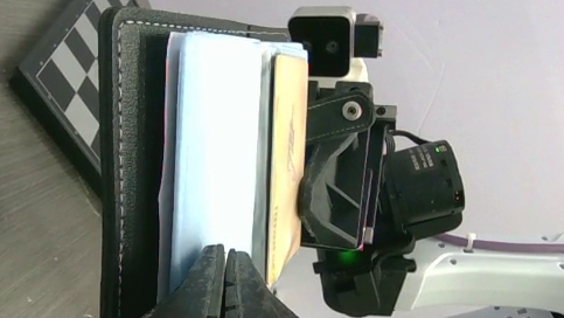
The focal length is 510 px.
### If the camera were centred on the wallet seen at x=133, y=32 and should pan to centre the orange-gold credit card seen at x=287, y=64, which pan direction would be an error, left or right?
A: right B: left
B: left

### If the wallet seen at x=133, y=32 and the orange-gold credit card seen at x=287, y=64 were packed into a tray keeping their left-to-right order from the photo, which end would the wallet seen at x=133, y=32 go in, right or left?
A: right B: left
B: left

